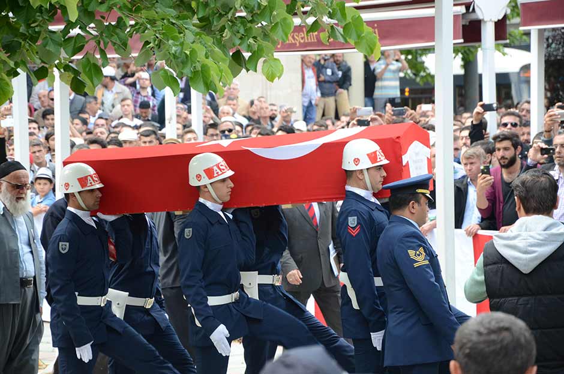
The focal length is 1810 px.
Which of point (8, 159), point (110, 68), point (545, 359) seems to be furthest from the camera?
point (110, 68)

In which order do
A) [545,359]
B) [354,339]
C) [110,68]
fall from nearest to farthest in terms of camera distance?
[545,359]
[354,339]
[110,68]

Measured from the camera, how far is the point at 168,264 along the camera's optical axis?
16.6 m

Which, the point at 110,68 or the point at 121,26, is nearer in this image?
the point at 121,26

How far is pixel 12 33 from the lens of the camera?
11.1 meters

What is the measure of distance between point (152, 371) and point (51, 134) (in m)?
12.0

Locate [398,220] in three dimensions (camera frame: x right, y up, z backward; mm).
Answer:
(725, -210, -11320)

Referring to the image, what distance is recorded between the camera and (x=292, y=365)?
524cm

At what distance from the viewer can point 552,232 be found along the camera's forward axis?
10055 millimetres

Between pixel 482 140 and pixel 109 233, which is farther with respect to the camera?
pixel 482 140

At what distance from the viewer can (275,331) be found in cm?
1334

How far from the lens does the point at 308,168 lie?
13.1 metres

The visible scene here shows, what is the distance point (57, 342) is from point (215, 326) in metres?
1.41

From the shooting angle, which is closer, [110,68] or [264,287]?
[264,287]

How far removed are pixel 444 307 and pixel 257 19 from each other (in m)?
2.28

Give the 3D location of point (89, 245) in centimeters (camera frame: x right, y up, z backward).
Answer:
(-144, -44, -1355)

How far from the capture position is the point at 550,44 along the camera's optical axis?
28.7 m

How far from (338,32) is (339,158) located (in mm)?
1230

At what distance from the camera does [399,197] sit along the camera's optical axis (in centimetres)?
1141

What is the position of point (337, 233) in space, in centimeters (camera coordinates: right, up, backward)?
(40, -33, -1298)

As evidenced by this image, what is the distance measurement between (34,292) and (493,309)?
239 inches

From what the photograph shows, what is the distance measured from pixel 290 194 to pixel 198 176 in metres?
0.68

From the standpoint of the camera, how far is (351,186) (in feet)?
42.2
